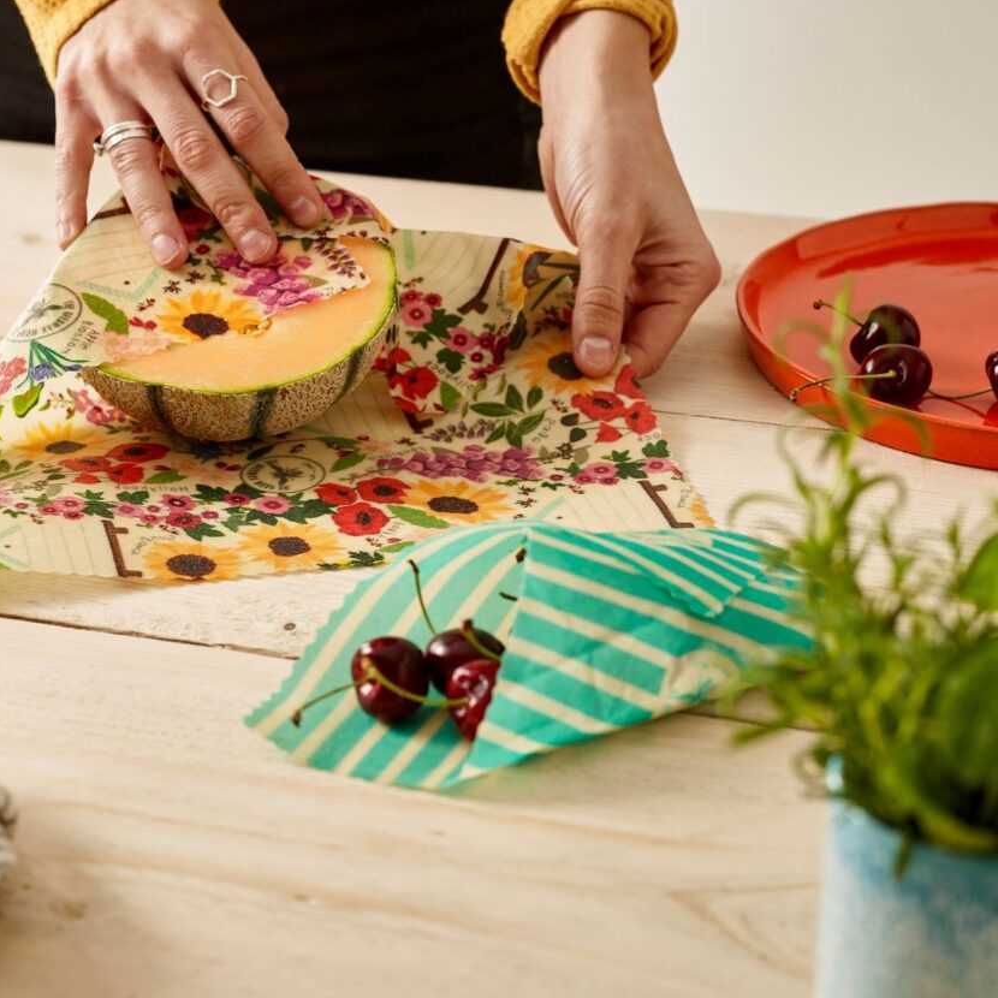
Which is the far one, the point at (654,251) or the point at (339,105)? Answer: It's the point at (339,105).
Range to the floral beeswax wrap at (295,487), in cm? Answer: Close to 101.0 cm.
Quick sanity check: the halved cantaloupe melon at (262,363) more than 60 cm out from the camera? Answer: Yes.
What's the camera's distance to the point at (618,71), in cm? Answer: Maybe 113.7 cm.
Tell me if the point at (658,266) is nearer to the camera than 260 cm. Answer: Yes.
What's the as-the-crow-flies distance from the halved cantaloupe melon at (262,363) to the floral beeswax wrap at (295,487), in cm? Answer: roughly 5.6 cm
